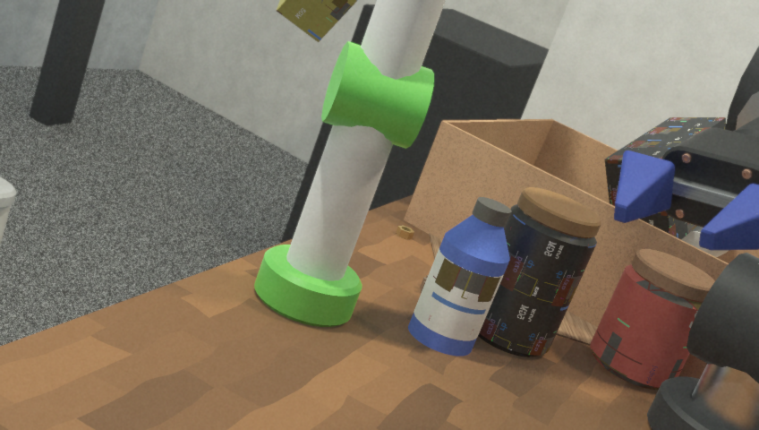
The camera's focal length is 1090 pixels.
closer one (the spot at [40, 206], the spot at [255, 63]) - the spot at [40, 206]
nearest pick (the spot at [289, 69], the jar at [650, 319]) - the jar at [650, 319]
camera-to-bottle at [463, 280] distance - 3 feet
the spot at [63, 105] depth estimate - 12 feet
